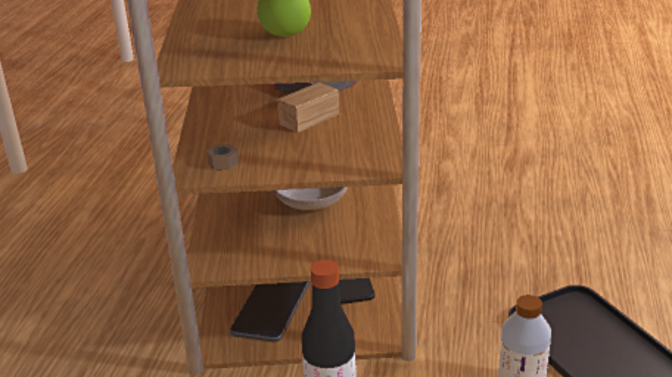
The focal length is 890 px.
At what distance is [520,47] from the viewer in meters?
2.123

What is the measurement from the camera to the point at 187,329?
1115mm

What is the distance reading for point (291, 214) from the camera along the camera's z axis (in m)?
1.222

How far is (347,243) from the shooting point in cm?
115.3

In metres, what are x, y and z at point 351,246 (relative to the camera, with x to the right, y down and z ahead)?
(0.020, 0.076, 1.147)

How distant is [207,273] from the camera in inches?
43.60

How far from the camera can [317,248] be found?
3.763ft

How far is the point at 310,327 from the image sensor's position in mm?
974

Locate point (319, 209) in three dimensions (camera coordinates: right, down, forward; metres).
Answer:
(-0.023, 0.030, 1.230)

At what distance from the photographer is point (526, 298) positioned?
1.040m

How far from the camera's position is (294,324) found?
1221 mm
